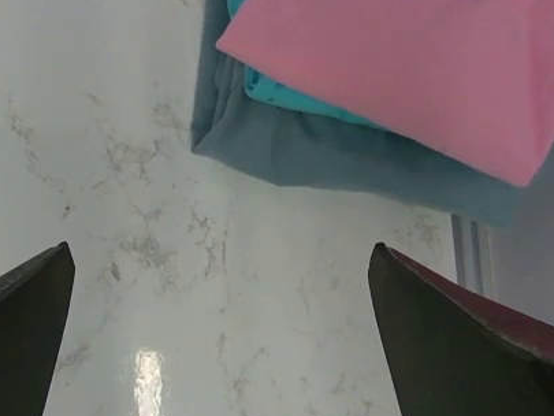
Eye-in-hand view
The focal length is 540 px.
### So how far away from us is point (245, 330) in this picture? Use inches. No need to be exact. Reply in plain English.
Somewhere near 16 inches.

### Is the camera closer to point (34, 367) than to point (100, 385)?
yes

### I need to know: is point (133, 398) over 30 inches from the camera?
no

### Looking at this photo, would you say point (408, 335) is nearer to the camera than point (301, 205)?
yes

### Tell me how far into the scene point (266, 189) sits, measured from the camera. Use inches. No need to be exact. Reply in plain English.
I'd say 16 inches.

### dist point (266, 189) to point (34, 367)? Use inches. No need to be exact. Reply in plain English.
It's about 12 inches.

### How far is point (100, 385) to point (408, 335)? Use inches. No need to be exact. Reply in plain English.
Somewhere around 12 inches.

